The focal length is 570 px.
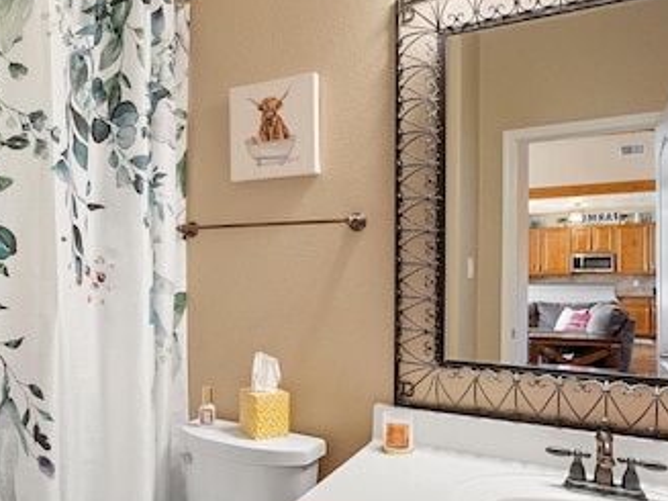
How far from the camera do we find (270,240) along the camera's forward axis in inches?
70.3

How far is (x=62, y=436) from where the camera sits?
133cm

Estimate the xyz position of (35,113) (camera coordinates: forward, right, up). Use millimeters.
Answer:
(1315, -734, 338)

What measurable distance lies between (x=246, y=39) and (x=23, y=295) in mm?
1075

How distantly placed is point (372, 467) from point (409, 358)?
32 centimetres

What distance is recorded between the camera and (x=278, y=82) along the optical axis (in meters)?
1.76

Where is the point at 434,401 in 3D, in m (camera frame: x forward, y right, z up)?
(1.57, 0.25, -0.40)

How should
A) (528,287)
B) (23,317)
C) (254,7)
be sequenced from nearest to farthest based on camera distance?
(23,317) < (528,287) < (254,7)

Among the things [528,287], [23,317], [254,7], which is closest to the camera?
[23,317]

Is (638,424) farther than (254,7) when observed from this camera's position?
No

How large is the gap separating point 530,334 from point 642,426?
0.30m

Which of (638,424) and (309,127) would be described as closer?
(638,424)

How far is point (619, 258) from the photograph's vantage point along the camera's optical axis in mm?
1473

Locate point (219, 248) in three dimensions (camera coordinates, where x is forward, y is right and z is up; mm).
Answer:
(1866, -389, 6)

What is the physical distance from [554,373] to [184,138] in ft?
4.33

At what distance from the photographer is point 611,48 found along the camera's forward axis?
4.88 feet

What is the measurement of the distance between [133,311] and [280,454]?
1.91ft

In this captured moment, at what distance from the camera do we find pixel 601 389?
144 cm

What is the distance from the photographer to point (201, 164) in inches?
75.4

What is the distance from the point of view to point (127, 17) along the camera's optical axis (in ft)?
5.40

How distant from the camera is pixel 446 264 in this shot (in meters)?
1.58

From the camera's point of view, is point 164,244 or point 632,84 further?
point 164,244

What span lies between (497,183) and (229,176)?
31.8 inches
